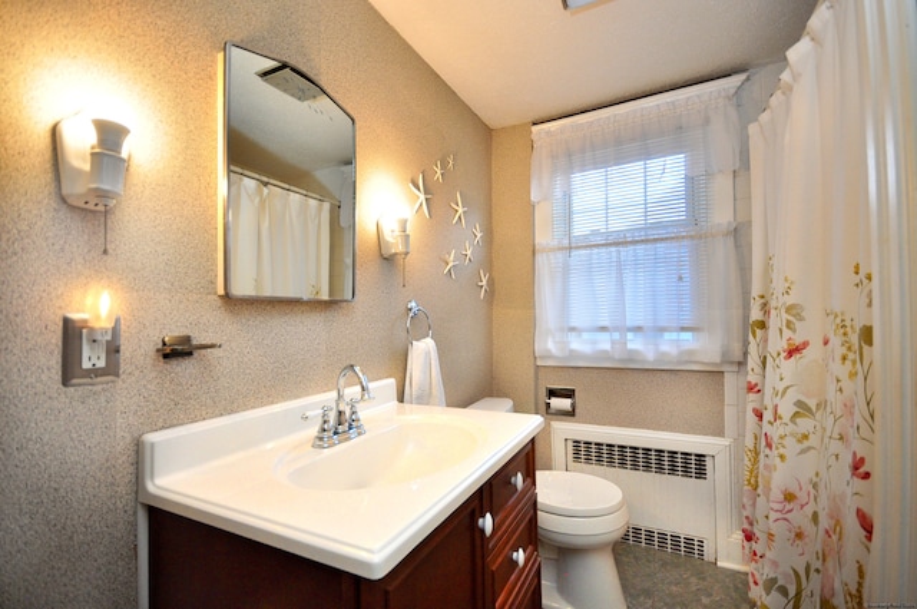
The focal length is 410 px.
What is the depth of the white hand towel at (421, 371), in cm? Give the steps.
Edge pixels: (427, 336), (426, 405)
Actual size ≈ 26.6 cm
Size in pixels = √((427 − 426)² + (405 − 336)²) = 69 px
Depth = focal length × actual size / size in pixels = 410 × 26.6 / 69 = 158.1 cm
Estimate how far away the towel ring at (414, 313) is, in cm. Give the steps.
Edge pixels: (409, 301), (413, 341)
Actual size ≈ 16.1 cm
Size in pixels = √((413 − 409)² + (341 − 301)²) = 40 px
Depth = focal length × actual size / size in pixels = 410 × 16.1 / 40 = 165.0 cm
